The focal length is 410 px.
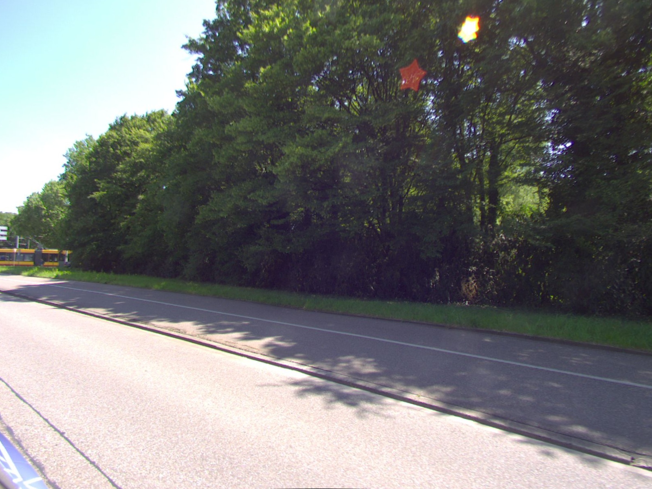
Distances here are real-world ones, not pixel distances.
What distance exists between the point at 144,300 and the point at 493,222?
620 inches

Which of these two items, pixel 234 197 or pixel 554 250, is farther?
pixel 234 197

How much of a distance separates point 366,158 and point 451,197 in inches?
155

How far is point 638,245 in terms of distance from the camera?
38.7 ft

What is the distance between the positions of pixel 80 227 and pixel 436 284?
3593cm

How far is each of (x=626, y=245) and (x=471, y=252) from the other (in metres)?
6.00

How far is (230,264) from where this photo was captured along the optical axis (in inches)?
848

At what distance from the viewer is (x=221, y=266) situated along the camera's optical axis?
79.9 ft

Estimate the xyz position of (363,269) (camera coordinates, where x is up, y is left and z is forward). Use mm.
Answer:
(-1038, -1562, 17128)

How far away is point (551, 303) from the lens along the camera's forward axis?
1406cm

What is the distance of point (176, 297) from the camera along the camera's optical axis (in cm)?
1491

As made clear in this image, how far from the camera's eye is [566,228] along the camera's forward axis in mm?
10439

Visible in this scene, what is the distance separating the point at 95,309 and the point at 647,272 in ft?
52.7

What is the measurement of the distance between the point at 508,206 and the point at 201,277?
1849 centimetres

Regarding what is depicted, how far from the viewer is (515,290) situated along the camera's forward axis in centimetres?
1444

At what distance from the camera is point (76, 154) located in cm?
5512

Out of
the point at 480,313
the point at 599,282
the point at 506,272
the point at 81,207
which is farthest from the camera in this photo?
the point at 81,207

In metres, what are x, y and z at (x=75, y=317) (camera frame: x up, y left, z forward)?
(-1.87, 6.63, 10.68)

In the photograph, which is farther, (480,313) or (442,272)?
(442,272)

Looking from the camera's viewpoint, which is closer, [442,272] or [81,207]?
[442,272]

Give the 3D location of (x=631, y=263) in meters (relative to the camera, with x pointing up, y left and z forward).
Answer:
(-0.54, -8.82, 11.83)

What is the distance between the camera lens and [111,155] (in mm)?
39451

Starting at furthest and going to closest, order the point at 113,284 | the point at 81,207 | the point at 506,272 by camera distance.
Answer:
the point at 81,207, the point at 113,284, the point at 506,272
